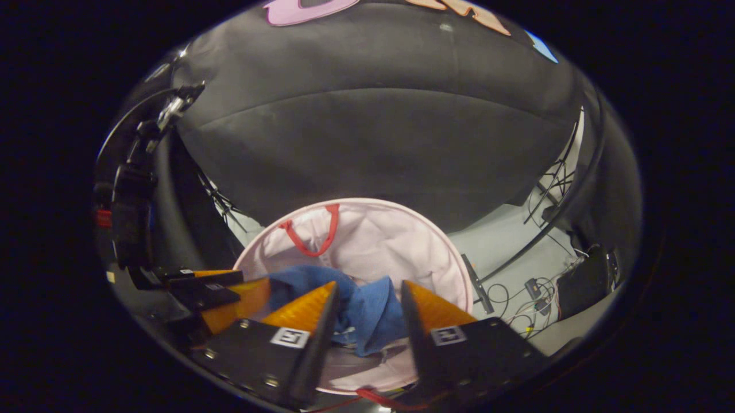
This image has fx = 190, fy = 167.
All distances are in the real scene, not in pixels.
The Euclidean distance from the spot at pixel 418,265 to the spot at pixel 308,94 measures 19.0 inches.
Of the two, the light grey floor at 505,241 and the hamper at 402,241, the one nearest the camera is the hamper.
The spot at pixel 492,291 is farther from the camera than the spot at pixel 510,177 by 4.2 inches.
